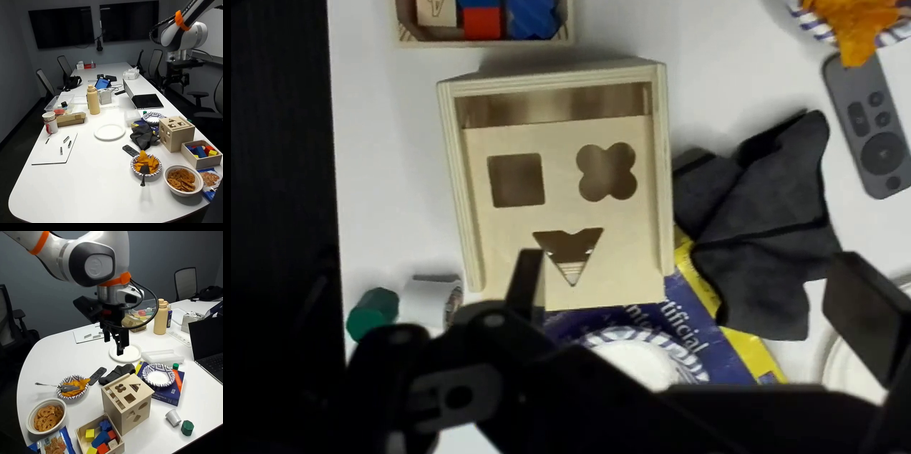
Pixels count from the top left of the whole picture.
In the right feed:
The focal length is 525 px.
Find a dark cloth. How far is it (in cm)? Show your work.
Position in the image: (765, 220)
Edges: (748, 139), (768, 339)
Span in the image = √((768 - 748)² + (339 - 139)²) = 201 px
Actual span ≈ 17.4 cm
Distance from the camera = focal length × actual span / span in the image = 525 × 17.4 / 201 = 45.4 cm
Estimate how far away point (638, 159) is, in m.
0.338
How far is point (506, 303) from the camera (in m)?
0.124
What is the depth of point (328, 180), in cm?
121.3
